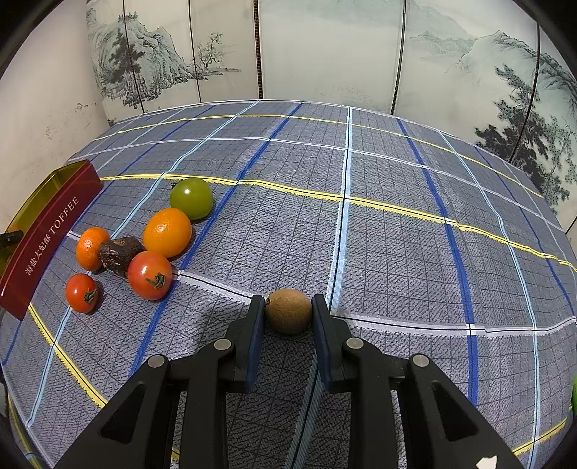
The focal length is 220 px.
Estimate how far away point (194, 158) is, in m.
0.25
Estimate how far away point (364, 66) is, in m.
0.53
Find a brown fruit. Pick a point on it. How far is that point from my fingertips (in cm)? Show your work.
Where the fingertips would meet: at (288, 305), depth ≈ 12.9 cm
Brown fruit: at (289, 310), depth ≈ 10.6 cm
Forward = object depth - fingertip depth = 10.6 - 12.9 = -2.3 cm
Right of the fingertips ≈ 0.0 cm
Down from the fingertips ≈ -0.4 cm
Distance = √(forward² + right² + down²) = √((-2.3)² + 0.0² + (-0.4)²) = 2.3 cm
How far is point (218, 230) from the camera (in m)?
0.17
